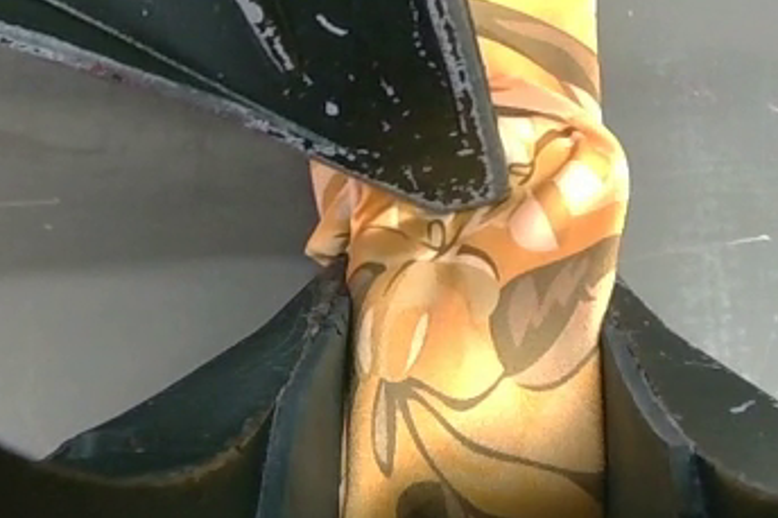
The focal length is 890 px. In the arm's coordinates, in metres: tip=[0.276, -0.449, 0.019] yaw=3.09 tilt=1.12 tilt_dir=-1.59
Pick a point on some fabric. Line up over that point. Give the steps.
Fabric: pixel (476, 412)
Going straight down, the gripper lands at: (469, 280)
Offset right in the picture ≈ 0.003 m
Offset up in the picture ≈ -0.021 m
Picture right, in the arm's axes = (cos(yaw), sin(yaw)) = (cos(3.09), sin(3.09)) = (-0.999, 0.052)
Picture up, in the arm's axes = (-sin(yaw), cos(yaw)) = (-0.052, -0.999)
Move = offset right · picture right + offset up · picture up = 0.003 · (-0.999, 0.052) + (-0.021) · (-0.052, -0.999) = (-0.002, 0.021) m
New position = tip + move = (0.276, -0.449) + (-0.002, 0.021) = (0.274, -0.428) m
Length of the move = √((-0.002)² + 0.021²) = 0.021 m
Lined up already (within 0.02 m)? 0.021 ≥ 0.02, so no
